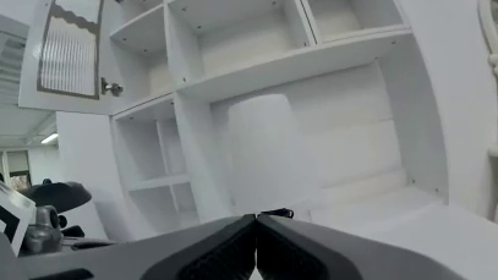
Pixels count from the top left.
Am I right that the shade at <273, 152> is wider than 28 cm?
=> no
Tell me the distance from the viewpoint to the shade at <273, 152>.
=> about 287 mm
